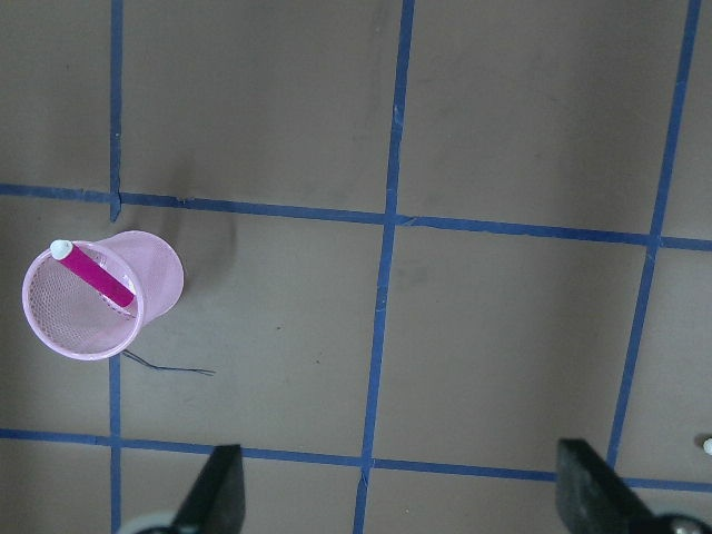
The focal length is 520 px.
Question: What's the depth of point (330, 381) in this frame (cm)?
Answer: 49.3 cm

Question: If you measured straight from point (63, 374) to point (665, 452) with a ruler, what would you get (cm)?
Answer: 58.8 cm

Question: Between point (369, 110) and point (145, 313), what's closest to the camera?
Answer: Point (145, 313)

